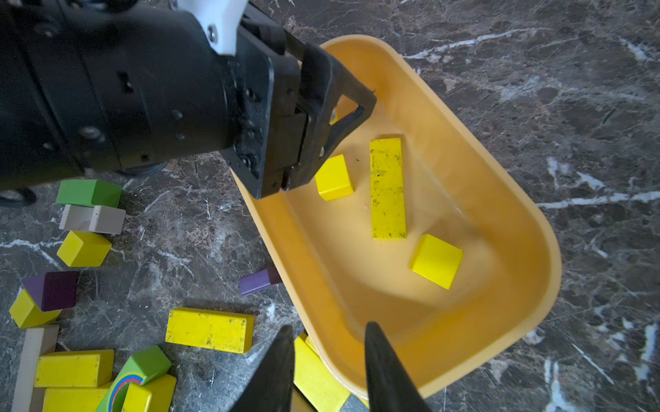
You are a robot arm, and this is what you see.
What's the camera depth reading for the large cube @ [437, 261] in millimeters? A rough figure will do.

178mm

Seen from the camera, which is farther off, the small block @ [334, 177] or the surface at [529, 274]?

the small block @ [334, 177]

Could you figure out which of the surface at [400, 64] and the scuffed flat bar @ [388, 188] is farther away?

the scuffed flat bar @ [388, 188]

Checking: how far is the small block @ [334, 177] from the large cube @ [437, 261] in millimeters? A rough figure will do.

106mm

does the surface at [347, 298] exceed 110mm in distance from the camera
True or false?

true

